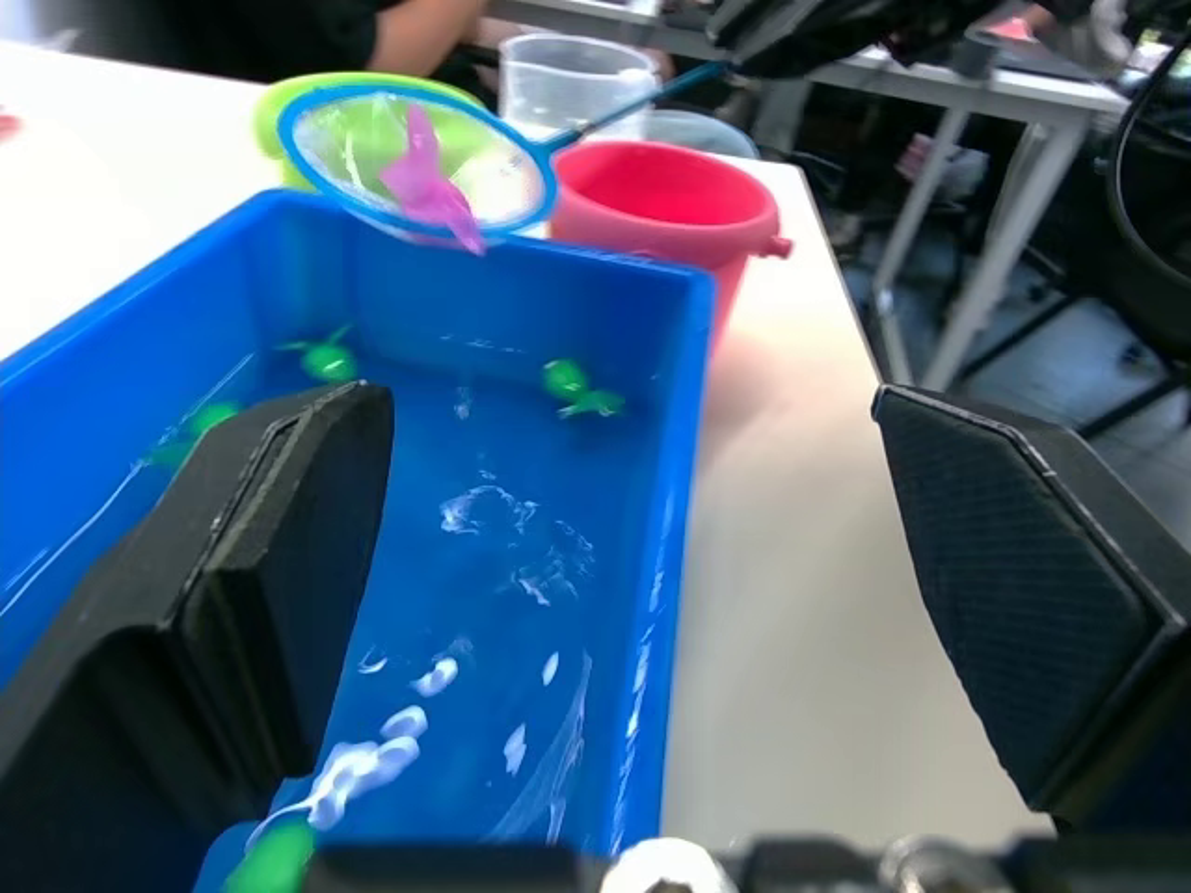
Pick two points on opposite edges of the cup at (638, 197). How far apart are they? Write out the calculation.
Actual span ≈ 9.7 cm
Opposite edges: (568, 149), (743, 269)
Span in pixels = sqrt((743 - 568)^2 + (269 - 149)^2) = 212 px
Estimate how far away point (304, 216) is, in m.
0.289
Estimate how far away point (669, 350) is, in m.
0.285
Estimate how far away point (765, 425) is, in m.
0.358
